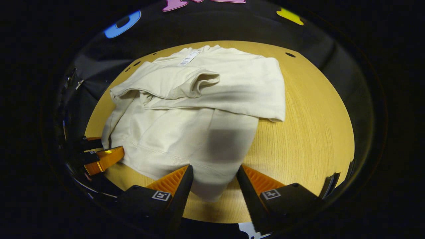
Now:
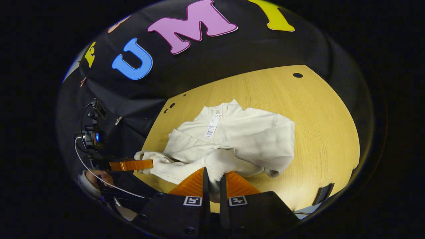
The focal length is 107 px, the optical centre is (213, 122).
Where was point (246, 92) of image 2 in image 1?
[230, 44]
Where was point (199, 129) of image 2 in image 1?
[173, 61]
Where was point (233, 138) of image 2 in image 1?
[212, 66]
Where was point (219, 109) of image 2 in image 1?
[200, 49]
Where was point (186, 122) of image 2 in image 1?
[160, 58]
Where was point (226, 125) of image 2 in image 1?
[205, 57]
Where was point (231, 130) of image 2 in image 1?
[210, 59]
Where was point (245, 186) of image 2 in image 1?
on the gripper
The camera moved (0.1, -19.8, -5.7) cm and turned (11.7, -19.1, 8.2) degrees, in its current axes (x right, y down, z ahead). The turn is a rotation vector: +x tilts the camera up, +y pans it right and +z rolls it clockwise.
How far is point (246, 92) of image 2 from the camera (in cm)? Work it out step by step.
Match in image 1: (230, 44)
Lens distortion: too large to triangulate
Depth by eye ≈ 47.3 cm
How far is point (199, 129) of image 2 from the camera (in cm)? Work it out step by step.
Match in image 1: (173, 61)
Lens distortion: too large to triangulate
Depth by eye ≈ 44.5 cm
